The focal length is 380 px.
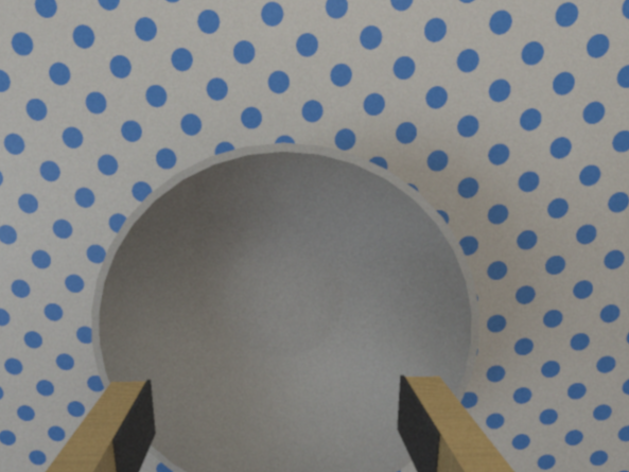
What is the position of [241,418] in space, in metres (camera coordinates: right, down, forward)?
(-0.037, 0.090, 0.181)

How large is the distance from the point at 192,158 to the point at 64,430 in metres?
0.170

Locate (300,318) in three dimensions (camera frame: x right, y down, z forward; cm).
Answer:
(-0.8, 4.3, 19.2)

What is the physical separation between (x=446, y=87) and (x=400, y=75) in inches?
0.86

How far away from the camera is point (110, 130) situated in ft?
0.558

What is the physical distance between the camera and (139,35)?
0.538 ft

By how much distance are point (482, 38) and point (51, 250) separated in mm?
230

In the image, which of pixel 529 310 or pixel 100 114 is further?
pixel 529 310

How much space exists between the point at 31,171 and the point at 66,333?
0.086 meters

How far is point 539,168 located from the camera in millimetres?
193

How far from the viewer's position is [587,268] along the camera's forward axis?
0.205m

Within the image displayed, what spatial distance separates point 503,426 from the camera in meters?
0.219

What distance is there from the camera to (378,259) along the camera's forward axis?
0.180 m

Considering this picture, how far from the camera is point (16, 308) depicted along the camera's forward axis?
0.594 ft

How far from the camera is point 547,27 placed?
181mm

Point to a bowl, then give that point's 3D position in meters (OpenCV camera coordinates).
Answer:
[283,317], at (-0.017, 0.042, 0.191)
